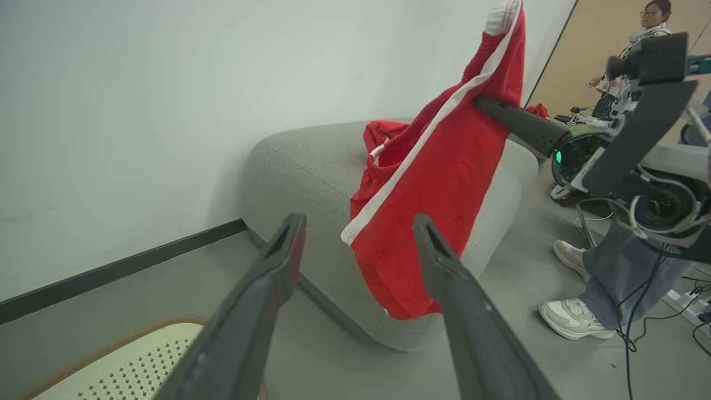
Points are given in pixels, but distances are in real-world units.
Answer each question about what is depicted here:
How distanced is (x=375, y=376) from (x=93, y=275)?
2.071ft

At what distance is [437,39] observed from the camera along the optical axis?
1040mm

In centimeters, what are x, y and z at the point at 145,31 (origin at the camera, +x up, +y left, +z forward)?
(29.1, 33.8, 41.4)

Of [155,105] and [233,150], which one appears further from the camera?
[233,150]

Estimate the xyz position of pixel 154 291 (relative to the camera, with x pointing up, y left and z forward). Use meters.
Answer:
(-0.175, 0.443, 0.583)

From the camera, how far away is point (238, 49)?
1.754ft

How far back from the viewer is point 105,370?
1.171ft

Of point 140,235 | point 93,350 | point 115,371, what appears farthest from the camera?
point 140,235

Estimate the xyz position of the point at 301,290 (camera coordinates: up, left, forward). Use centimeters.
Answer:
(-19.6, 13.6, 67.9)

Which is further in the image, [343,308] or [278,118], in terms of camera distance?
[278,118]

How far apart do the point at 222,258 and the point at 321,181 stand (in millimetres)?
383

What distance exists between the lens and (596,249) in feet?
2.937

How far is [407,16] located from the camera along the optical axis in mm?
840

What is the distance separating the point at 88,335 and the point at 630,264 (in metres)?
1.219

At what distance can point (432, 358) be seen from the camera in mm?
627

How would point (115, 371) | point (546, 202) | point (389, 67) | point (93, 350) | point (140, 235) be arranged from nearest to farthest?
point (115, 371), point (93, 350), point (140, 235), point (389, 67), point (546, 202)

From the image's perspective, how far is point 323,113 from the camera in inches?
31.52

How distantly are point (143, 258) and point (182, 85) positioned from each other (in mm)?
401

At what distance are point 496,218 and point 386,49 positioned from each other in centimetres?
62.9

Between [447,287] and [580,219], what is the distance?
1802mm

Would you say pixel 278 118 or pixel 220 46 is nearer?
pixel 220 46

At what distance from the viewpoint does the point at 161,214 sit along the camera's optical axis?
602 mm

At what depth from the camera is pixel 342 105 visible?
845 mm
